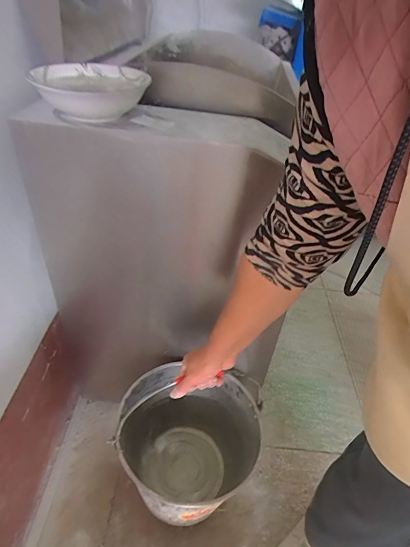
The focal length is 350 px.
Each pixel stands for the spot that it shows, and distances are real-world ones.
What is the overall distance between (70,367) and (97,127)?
0.716m

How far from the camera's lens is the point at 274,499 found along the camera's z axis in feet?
3.301

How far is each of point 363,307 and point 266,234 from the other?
4.762 ft

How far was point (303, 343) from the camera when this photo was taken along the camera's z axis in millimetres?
1445

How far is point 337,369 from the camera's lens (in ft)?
4.506

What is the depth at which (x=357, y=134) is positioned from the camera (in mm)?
214

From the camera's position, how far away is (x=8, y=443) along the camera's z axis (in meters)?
0.775

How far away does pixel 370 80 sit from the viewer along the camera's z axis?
7.77 inches

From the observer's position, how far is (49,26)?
1.955 ft

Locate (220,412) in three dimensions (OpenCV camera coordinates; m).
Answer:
(0.043, 0.392, 1.002)

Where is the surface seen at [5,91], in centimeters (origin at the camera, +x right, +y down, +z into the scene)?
(-31.4, -28.7, 55.9)

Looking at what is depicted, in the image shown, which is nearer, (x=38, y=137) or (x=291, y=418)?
(x=38, y=137)

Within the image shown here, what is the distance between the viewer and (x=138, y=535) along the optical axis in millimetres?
907

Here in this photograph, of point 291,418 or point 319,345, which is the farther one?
point 319,345

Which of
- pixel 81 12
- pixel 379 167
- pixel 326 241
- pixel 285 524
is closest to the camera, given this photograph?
pixel 379 167

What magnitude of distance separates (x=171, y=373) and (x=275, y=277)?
54.9 centimetres

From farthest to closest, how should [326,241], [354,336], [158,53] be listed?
[354,336] > [158,53] > [326,241]

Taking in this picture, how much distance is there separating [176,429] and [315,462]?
0.453 meters

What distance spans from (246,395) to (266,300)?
17.30 inches

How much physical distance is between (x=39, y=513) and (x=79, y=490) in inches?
4.19

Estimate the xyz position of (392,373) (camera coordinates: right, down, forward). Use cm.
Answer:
(27.0, 14.4, 51.0)

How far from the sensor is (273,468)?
107.0cm

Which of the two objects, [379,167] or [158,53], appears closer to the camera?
[379,167]
